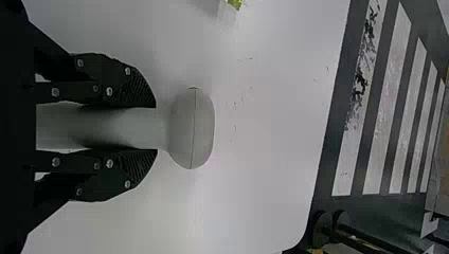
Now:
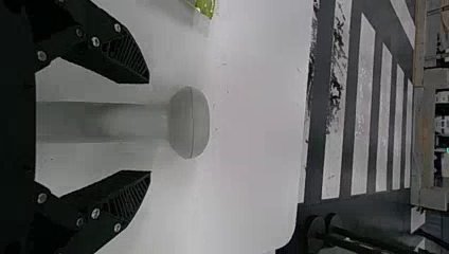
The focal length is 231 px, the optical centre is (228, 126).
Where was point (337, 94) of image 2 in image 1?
[360, 90]
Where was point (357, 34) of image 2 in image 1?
[390, 26]
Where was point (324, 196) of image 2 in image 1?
[335, 193]
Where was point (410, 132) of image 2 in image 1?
[434, 135]
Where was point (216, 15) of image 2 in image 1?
[245, 6]
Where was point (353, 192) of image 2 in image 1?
[365, 191]
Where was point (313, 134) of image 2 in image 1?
[331, 128]
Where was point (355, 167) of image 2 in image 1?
[370, 167]
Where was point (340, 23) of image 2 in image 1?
[373, 14]
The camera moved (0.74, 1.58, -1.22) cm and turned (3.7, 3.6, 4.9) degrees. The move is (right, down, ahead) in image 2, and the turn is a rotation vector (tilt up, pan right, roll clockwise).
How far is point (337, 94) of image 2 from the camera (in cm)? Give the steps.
In image 1: (360, 90)
Lens distortion: small
With the camera's turn undone = (360, 90) rotated by (-3.7, -3.6, -4.9) degrees = (338, 96)
Shift in y = 96 - 94 = 2 px, too small to triangulate
Depth by eye: about 234.7 cm
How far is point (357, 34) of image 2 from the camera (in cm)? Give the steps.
In image 1: (390, 26)
Lens distortion: small
With the camera's turn undone = (390, 26) rotated by (-3.7, -3.6, -4.9) degrees = (358, 35)
Shift in x = 358 - 357 = 1 px, too small to triangulate
Depth by eye: about 274.2 cm
